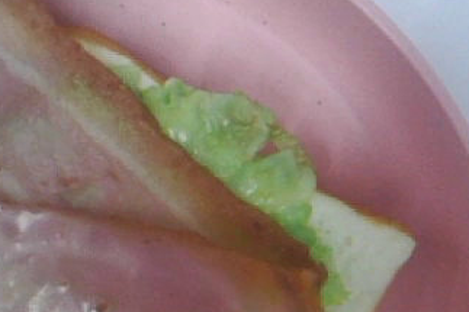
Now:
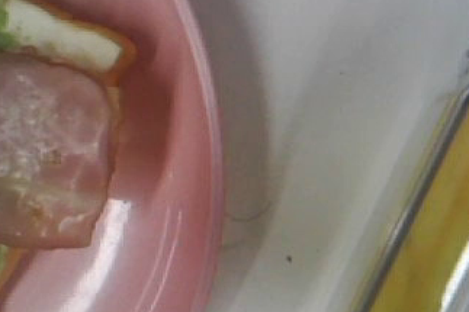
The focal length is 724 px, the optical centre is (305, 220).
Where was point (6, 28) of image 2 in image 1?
[310, 221]
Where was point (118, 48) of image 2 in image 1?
[412, 241]
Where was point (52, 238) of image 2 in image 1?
out of view
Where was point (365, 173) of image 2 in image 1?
out of view
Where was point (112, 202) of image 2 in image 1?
out of view
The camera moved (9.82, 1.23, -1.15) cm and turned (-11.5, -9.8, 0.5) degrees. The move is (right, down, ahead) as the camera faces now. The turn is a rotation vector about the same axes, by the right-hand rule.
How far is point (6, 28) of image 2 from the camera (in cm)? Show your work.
Match in image 1: (310, 221)
Lens distortion: small
With the camera's turn undone = (310, 221) rotated by (11.5, 9.8, -0.5) degrees = (436, 72)
Disparity in x = 436 - 6 = 430 px
Pixels from centre = 436 - 305 = 131 px
Depth = (focal length * move right - pixels from centre * move ahead) / disparity = (724 * 9.82 - 131 * (-1.15)) / 430 = (7109.68 - (-150.65)) / 430 = 7260.33 / 430 = 16.9 cm
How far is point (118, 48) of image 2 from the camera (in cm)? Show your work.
Match in image 1: (412, 241)
Lens distortion: small
With the camera's turn undone = (412, 241) rotated by (11.5, 9.8, -0.5) degrees = (546, 90)
Disparity in x = 546 - 118 = 428 px
Pixels from centre = 546 - 305 = 241 px
Depth = (focal length * move right - pixels from centre * move ahead) / disparity = (724 * 9.82 - 241 * (-1.15)) / 428 = (7109.68 - (-277.15)) / 428 = 7386.83 / 428 = 17.3 cm
